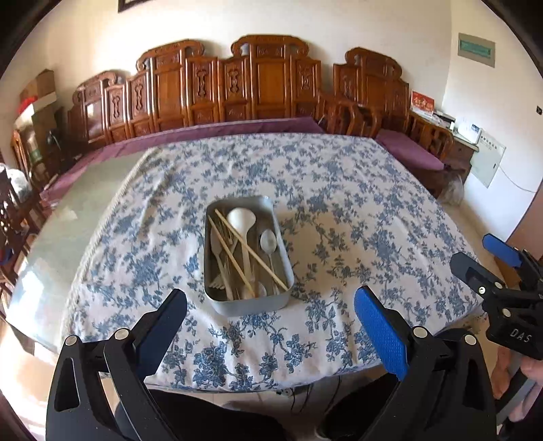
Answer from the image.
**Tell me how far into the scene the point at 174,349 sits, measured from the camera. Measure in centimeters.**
Around 24.2 centimeters.

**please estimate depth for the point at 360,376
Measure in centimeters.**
60.8 centimeters from the camera.

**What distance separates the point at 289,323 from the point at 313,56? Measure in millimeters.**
1610 millimeters or so.

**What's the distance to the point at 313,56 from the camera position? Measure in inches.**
Estimated at 42.5 inches.

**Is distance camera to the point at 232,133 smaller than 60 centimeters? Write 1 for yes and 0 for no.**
0

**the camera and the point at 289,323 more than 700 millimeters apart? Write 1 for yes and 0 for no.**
0

